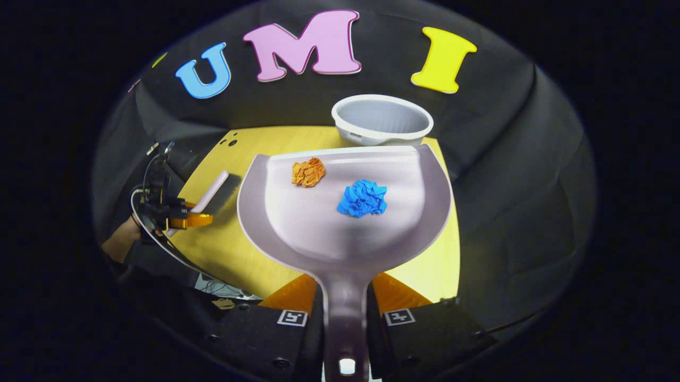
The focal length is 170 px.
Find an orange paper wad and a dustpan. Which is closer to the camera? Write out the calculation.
Orange paper wad: at (308, 170), depth ≈ 19.6 cm
Dustpan: at (338, 247), depth ≈ 16.1 cm
Comparison: 16.1 < 19.6
Closer to the camera: dustpan
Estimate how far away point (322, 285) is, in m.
0.104
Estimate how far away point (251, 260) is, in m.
0.386
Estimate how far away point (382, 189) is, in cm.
17.6
